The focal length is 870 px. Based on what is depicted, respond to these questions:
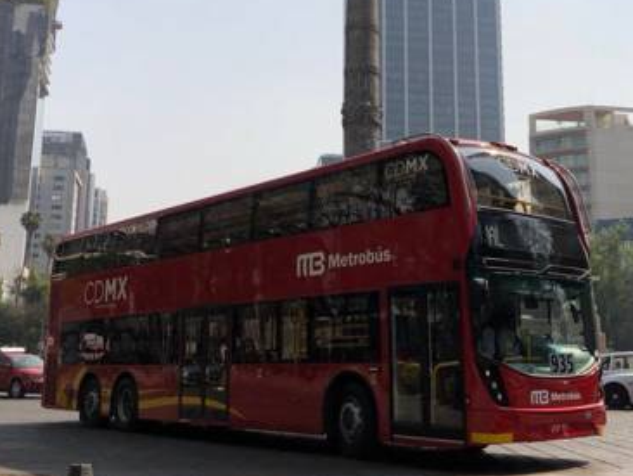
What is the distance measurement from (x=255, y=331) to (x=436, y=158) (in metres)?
4.84

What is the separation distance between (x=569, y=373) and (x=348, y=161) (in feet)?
14.7

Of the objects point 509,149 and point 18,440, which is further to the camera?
point 18,440

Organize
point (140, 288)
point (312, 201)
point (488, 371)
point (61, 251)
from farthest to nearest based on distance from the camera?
point (61, 251)
point (140, 288)
point (312, 201)
point (488, 371)

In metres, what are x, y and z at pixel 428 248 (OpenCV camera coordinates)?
(1.53, 0.14, 11.99)

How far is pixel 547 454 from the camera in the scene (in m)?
13.6

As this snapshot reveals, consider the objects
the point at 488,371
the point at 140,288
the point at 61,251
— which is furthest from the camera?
the point at 61,251

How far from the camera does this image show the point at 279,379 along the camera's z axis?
568 inches

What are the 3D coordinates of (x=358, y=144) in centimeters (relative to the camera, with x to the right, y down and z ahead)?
(205, -451, 4181)

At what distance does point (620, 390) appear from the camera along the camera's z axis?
25.1 metres

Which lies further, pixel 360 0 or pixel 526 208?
pixel 360 0

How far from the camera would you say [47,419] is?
21.8m

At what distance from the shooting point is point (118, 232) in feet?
63.2

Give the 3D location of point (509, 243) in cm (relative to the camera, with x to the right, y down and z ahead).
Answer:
(262, 7, 1185)

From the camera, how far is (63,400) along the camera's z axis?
21.0m

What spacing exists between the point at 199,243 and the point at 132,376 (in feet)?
12.1

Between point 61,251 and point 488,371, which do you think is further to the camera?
point 61,251

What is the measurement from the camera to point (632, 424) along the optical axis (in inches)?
747

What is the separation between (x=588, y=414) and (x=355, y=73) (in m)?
32.5

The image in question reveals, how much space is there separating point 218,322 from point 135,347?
3175mm

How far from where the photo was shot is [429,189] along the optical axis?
39.7 ft

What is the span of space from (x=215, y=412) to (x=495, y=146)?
699 centimetres

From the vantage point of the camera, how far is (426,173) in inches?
482
